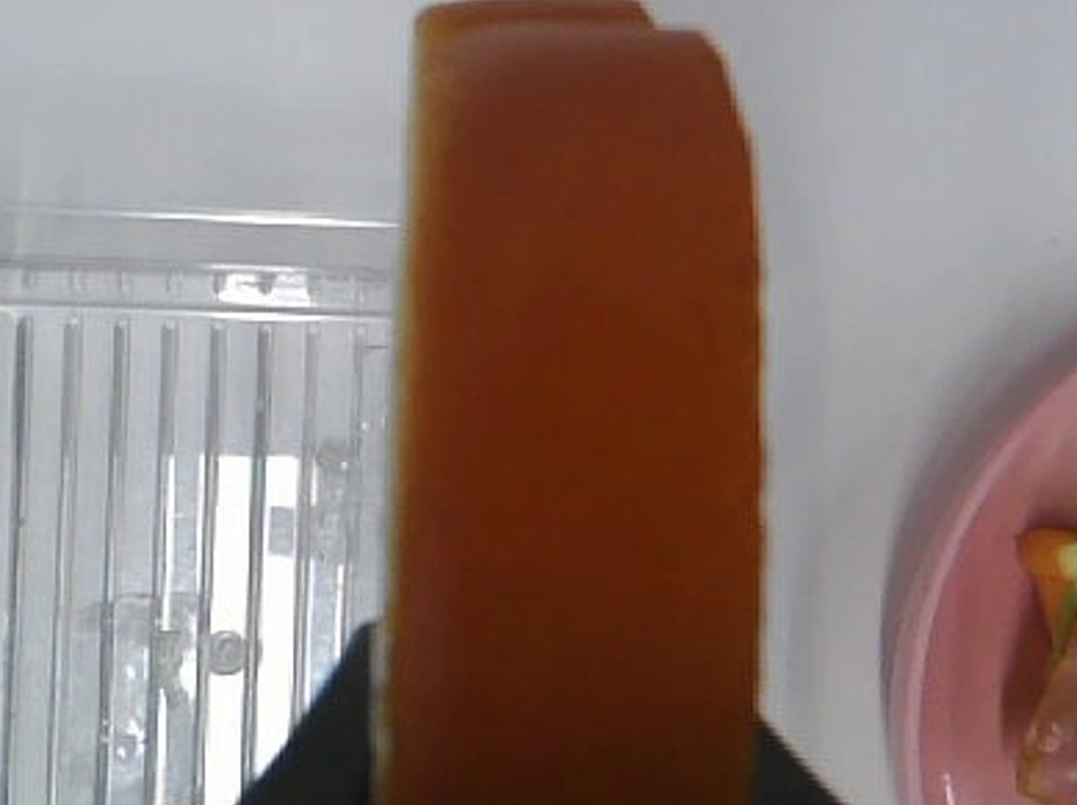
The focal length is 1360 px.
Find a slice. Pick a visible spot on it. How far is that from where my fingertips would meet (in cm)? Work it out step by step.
Where the fingertips would meet: pixel (514, 715), depth ≈ 12.1 cm
Slice: pixel (571, 618), depth ≈ 6.7 cm
Forward = object depth - fingertip depth = 6.7 - 12.1 = -5.4 cm
Right of the fingertips ≈ 0.3 cm
Down from the fingertips ≈ -1.9 cm
Straight-line distance = √(forward² + right² + down²) = √((-5.4)² + 0.3² + (-1.9)²) = 5.7 cm
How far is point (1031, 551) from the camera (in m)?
0.321
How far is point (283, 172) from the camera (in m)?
0.324
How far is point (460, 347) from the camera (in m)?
0.068
